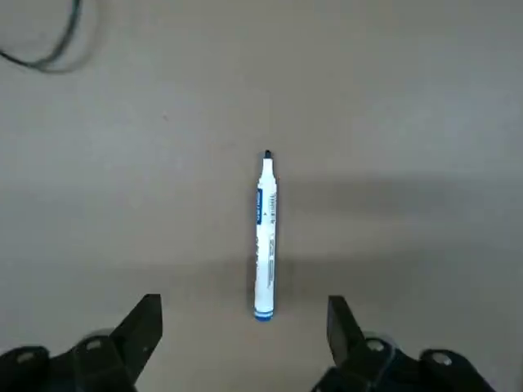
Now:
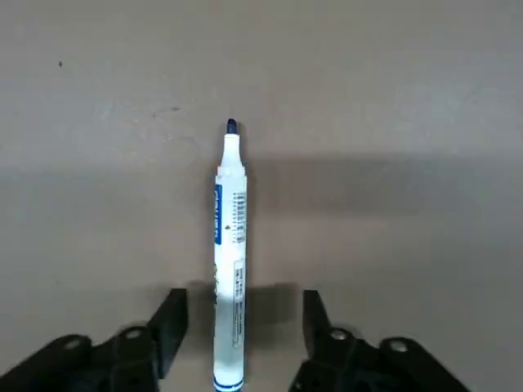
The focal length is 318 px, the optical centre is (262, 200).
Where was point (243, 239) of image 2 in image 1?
[274, 222]
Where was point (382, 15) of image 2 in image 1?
[357, 88]
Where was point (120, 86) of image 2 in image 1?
[201, 130]
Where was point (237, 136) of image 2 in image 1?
[271, 160]
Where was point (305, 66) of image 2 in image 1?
[311, 118]
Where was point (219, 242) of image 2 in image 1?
[259, 223]
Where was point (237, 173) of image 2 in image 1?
[271, 182]
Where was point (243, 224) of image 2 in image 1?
[274, 213]
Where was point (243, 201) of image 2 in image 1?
[274, 199]
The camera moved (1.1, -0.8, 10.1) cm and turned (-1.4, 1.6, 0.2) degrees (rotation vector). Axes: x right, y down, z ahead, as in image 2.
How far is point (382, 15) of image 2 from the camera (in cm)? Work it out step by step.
Same point in image 1: (357, 88)
Lens distortion: small
Corrected for the turn = (357, 88) rotated by (1.4, -1.6, -0.2) degrees = (348, 80)
Parallax in y = 80 - 15 = 65 px
Pixels from centre = 80 - 200 = -120 px
Depth = (focal length * move down - pixels from centre * move ahead) / parallax = (318 * (-0.8) - (-120) * 10.1) / 65 = (-254.4 - (-1212)) / 65 = 957.6 / 65 = 14.7 cm
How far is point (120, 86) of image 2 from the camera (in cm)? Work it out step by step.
Same point in image 1: (201, 130)
Lens distortion: small
Corrected for the turn = (201, 130) rotated by (1.4, -1.6, -0.2) degrees = (191, 122)
Parallax in x = 191 - 120 = 71 px
Pixels from centre = 191 - 262 = -71 px
Depth = (focal length * move right - pixels from centre * move ahead) / parallax = (318 * 1.1 - (-71) * 10.1) / 71 = (349.8 - (-717.1)) / 71 = 1066.9 / 71 = 15.0 cm
